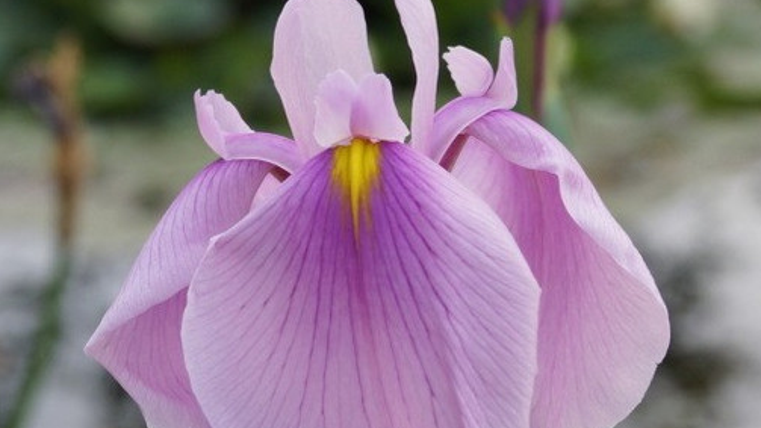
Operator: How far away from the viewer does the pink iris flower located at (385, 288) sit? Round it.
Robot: about 49cm
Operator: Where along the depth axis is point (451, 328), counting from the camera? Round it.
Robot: about 49cm
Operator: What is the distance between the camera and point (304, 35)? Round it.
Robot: about 51cm
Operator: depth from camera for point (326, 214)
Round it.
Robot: about 50cm
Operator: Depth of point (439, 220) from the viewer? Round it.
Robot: about 49cm
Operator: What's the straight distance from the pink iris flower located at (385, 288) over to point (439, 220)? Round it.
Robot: about 2cm
